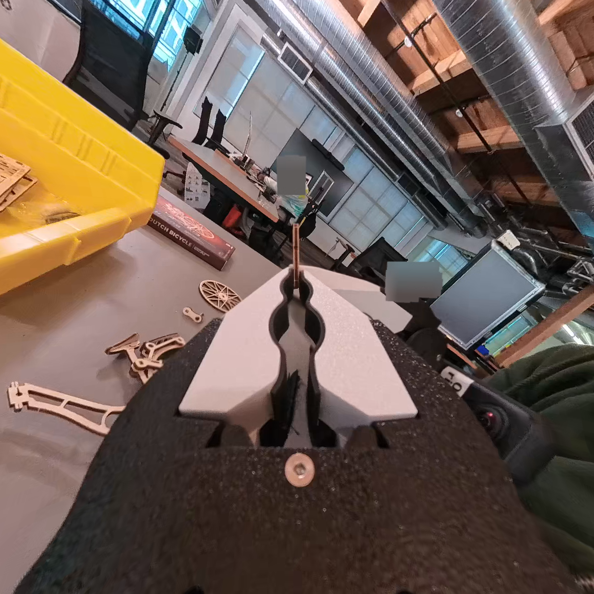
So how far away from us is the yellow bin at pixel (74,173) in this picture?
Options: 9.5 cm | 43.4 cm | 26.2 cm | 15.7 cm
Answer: 26.2 cm
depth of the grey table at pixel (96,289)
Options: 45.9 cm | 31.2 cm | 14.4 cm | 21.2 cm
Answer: 21.2 cm
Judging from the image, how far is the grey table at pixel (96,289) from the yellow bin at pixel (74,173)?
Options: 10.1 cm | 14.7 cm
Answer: 14.7 cm
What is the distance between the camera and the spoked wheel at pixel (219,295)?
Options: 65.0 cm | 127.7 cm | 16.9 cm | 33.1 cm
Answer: 33.1 cm
